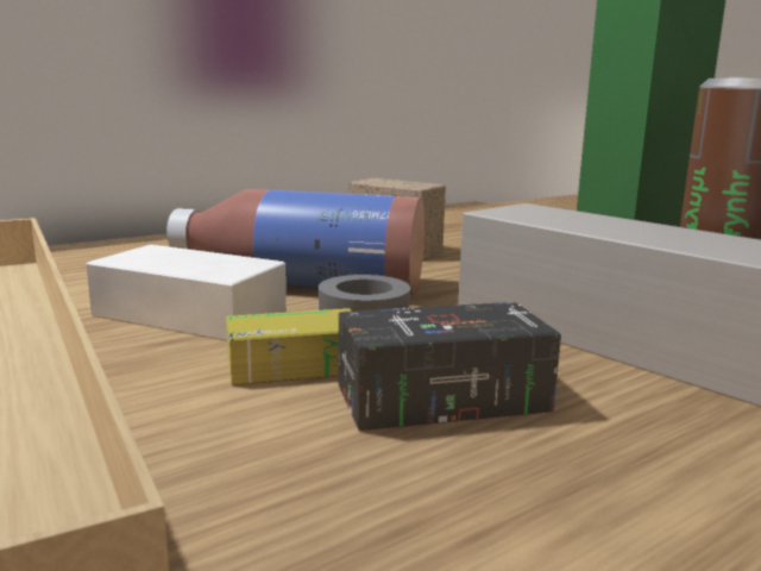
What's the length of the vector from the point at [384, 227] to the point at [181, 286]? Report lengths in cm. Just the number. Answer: 12
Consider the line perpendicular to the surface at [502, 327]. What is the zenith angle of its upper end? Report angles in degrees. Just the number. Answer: 0
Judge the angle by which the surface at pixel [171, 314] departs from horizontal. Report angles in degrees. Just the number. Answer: 90
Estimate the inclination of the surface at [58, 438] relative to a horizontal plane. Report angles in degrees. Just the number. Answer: 0
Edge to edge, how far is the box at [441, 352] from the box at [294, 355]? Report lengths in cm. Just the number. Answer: 1
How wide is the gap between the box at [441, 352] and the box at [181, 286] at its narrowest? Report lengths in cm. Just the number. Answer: 8
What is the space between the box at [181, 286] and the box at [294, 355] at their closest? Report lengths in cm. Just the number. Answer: 2
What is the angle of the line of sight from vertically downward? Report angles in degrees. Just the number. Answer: 74
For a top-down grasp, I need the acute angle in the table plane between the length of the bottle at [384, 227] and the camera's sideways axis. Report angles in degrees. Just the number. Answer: 12
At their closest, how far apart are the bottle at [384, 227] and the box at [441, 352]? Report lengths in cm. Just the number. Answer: 10
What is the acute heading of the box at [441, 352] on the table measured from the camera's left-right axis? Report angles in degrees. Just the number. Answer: 14
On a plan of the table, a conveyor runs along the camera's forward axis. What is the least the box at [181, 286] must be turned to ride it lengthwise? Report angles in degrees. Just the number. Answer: 67
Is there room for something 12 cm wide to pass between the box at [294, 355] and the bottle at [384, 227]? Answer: no
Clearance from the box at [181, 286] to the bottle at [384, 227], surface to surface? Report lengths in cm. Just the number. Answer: 2
